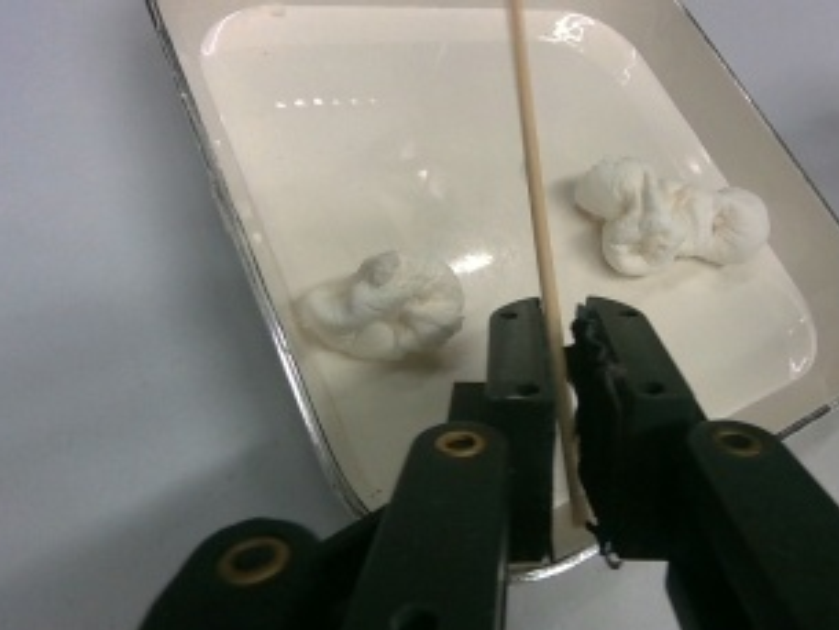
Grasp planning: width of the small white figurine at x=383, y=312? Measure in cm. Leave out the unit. 3
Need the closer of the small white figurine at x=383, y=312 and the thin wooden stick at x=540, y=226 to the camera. small white figurine
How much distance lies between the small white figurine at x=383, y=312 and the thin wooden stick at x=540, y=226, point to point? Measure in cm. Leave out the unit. 5
